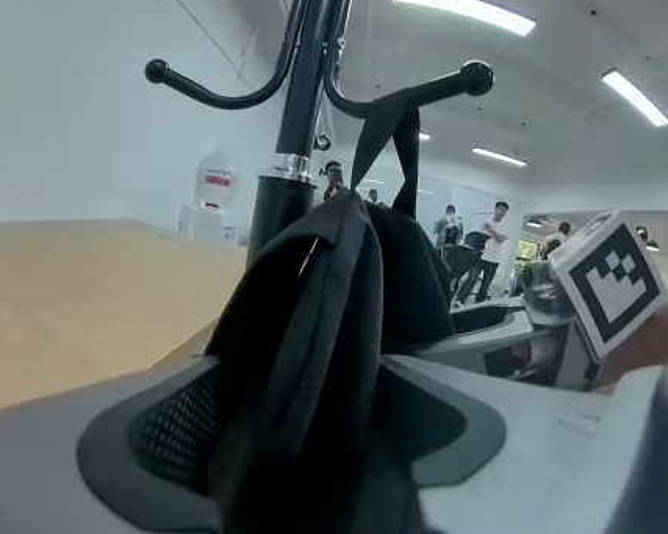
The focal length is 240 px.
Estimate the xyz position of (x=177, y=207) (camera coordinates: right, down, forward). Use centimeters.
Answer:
(-108.4, -40.9, 138.9)

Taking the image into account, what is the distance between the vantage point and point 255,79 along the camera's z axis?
184.1 cm

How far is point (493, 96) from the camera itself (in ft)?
10.426

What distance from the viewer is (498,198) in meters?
4.869

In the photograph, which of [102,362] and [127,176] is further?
[127,176]

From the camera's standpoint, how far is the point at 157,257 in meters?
0.559

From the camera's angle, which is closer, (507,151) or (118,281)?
(118,281)

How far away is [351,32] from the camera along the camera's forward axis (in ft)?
7.712

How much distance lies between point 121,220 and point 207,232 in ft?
2.202

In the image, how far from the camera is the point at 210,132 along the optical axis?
4.866ft

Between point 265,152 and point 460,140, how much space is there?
423.3 centimetres

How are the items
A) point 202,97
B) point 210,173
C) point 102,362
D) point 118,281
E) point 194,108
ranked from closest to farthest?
point 202,97 → point 102,362 → point 118,281 → point 194,108 → point 210,173

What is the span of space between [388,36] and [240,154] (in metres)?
2.664

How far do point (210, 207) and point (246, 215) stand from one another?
1022 mm

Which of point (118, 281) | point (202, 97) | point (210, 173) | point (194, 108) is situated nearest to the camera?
point (202, 97)

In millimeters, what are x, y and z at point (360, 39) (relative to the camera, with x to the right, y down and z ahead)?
(496, -3158, 2503)

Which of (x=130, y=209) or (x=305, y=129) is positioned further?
(x=130, y=209)

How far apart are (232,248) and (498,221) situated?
18.187 feet

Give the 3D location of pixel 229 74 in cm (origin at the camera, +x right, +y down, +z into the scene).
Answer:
(-80.3, -156.3, 143.0)

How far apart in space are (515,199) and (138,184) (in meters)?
6.764

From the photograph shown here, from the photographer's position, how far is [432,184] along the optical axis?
4.754m

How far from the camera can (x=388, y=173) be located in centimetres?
449.2

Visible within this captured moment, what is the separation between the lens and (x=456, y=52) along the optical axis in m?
2.419
